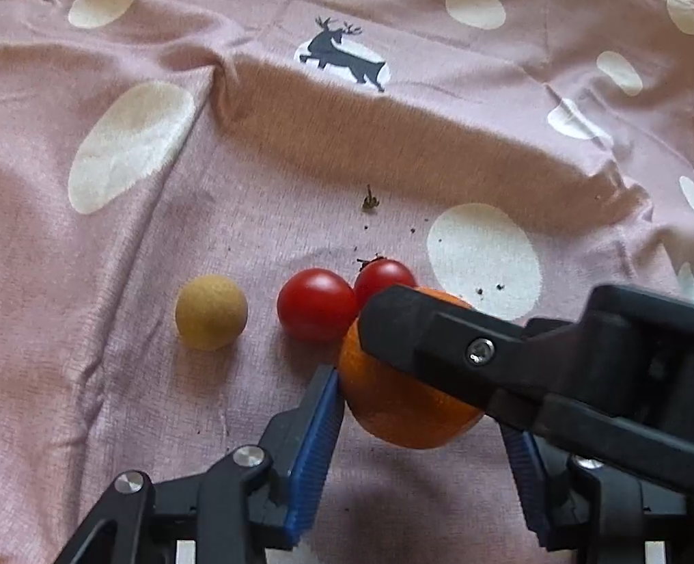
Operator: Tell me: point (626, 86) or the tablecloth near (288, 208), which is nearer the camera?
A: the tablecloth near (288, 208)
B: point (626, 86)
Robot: A
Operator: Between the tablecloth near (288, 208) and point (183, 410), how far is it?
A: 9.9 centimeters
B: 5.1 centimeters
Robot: A
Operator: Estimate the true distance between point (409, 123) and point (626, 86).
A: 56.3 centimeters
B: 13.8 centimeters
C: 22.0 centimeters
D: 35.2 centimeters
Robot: D
